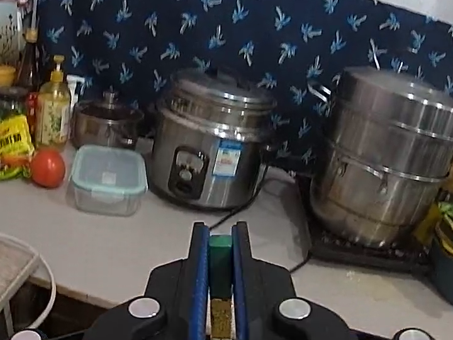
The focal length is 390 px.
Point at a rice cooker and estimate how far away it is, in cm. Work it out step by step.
Pixel: (209, 142)
Edges: (155, 131), (265, 152)
Apparent size = sqrt((265 - 155)^2 + (152 - 131)^2) = 112 px
Physical size ≈ 23.3 cm
Distance from the camera = focal length * physical size / apparent size = 390 * 23.3 / 112 = 81.1 cm
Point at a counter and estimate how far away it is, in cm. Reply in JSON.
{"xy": [105, 246], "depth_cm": 61.8}
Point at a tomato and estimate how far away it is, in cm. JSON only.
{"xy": [46, 167], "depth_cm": 72.9}
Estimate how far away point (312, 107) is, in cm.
101.9
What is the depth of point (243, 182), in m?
0.808
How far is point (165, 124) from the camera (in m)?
0.780
